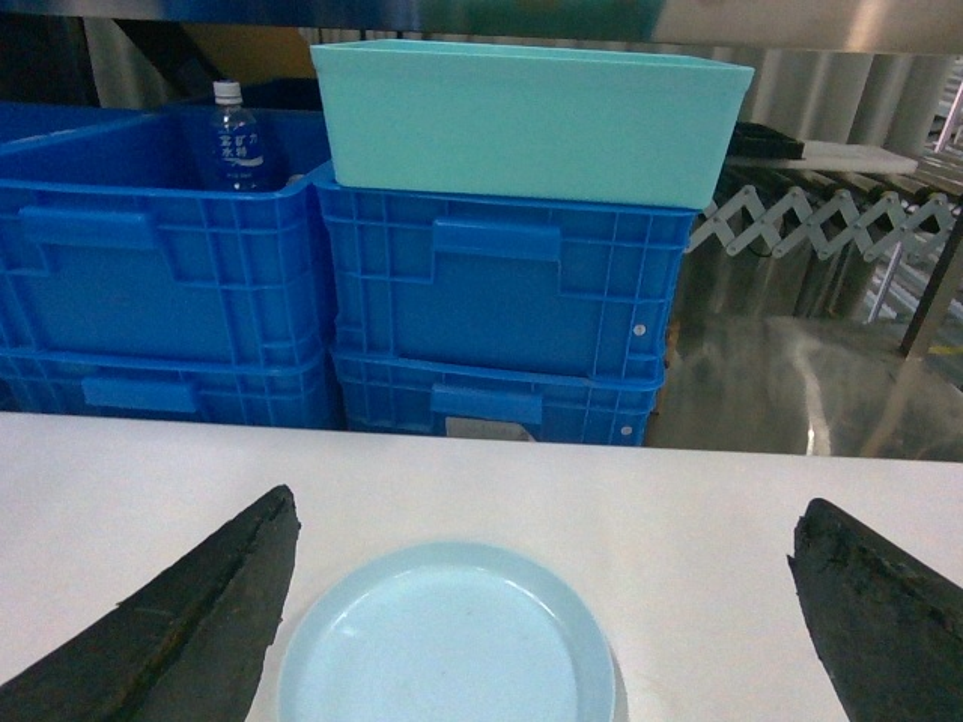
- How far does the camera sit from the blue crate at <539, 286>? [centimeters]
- The blue crate at <539, 286> sits about 51.9 centimeters away.
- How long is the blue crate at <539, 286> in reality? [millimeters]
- I'd say 294 millimeters.
